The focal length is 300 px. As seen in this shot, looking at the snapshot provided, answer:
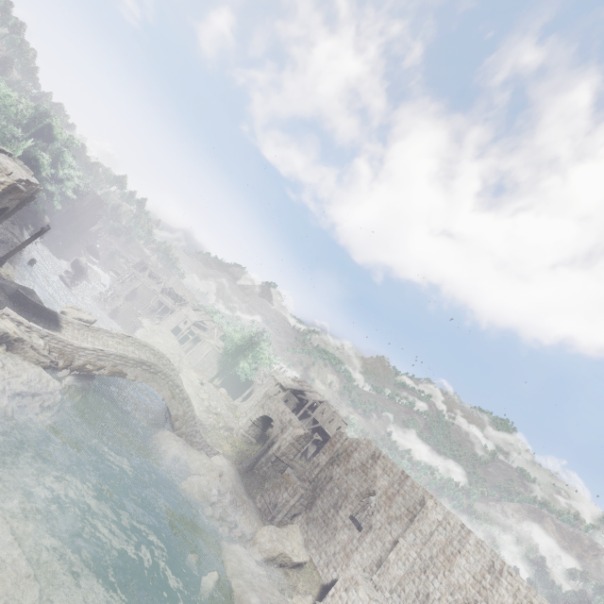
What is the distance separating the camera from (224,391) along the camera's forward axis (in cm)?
5272

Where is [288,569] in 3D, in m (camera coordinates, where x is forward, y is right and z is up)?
(20.91, -0.95, -18.52)

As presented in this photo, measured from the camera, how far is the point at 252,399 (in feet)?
155

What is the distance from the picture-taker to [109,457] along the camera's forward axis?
61.3 feet

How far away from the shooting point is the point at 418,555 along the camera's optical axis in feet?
66.1

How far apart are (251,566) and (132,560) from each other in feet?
25.8

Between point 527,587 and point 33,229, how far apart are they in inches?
2668

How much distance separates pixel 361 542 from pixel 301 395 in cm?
2443

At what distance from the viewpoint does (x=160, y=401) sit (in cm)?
3272

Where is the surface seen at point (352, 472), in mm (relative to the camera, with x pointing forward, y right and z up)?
(26250, 4389, -14807)

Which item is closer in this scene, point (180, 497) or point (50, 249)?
point (180, 497)

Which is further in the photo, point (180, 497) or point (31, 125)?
point (31, 125)

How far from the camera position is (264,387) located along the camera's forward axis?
4816cm

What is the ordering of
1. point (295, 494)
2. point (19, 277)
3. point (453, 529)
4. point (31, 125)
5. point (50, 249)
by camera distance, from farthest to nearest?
point (50, 249) → point (31, 125) → point (19, 277) → point (295, 494) → point (453, 529)

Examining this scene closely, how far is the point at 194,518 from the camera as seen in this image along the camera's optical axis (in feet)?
64.8

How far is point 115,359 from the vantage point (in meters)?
20.8

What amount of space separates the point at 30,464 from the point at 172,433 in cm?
1177

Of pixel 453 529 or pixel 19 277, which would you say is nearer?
pixel 453 529

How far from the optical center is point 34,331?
17.9 m

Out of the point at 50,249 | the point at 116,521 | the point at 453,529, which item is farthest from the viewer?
the point at 50,249

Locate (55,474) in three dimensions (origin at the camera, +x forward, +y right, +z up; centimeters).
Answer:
(1441, -1177, -822)

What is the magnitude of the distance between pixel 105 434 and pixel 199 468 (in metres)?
7.83

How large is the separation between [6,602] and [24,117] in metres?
43.7
